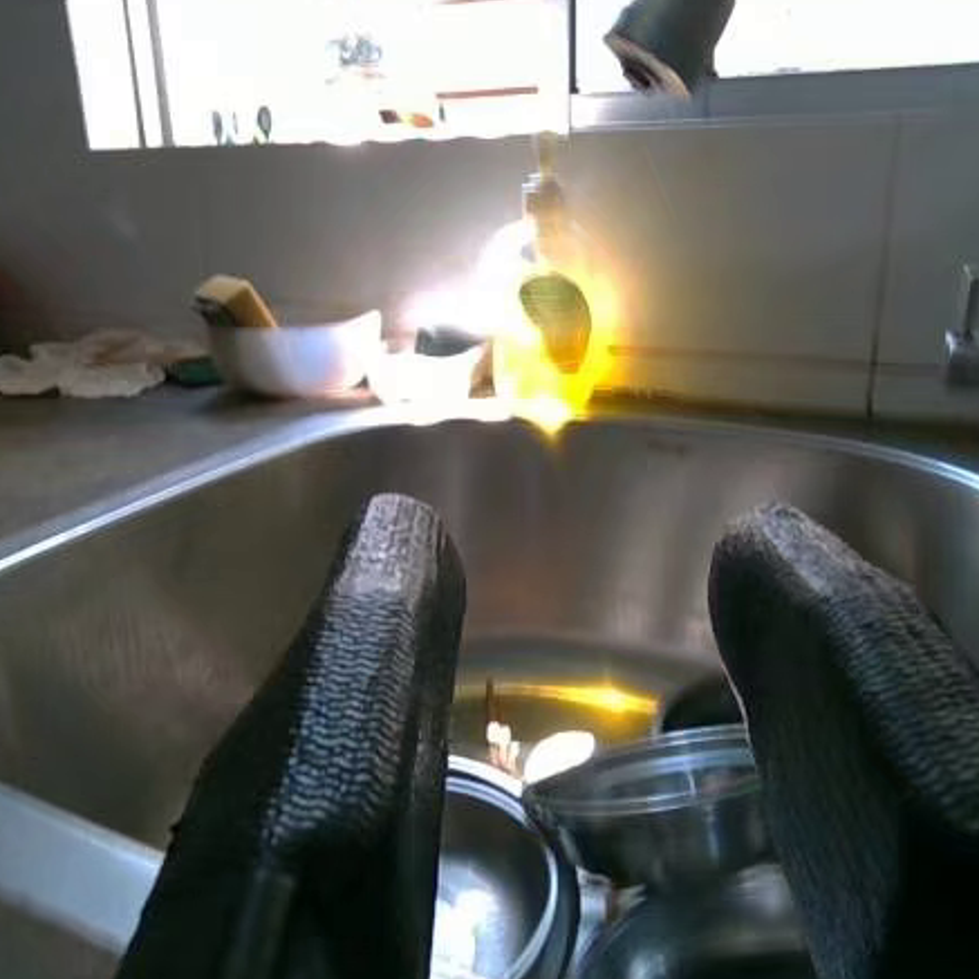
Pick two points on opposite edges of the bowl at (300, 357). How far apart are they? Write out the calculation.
Physical size ≈ 12.1 cm
Edges: (218, 365), (376, 350)
Apparent size = √((376 - 218)² + (365 - 350)²) = 159 px
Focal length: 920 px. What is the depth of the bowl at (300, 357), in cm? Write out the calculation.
Depth = focal length × physical size / apparent size = 920 × 12.1 / 159 = 70.0 cm
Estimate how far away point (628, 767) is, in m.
0.471
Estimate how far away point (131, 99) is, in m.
0.902
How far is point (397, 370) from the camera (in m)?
0.682
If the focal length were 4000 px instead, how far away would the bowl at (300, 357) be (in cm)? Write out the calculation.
Depth = focal length × physical size / apparent size = 4000 × 12.1 / 159 = 304.4 cm
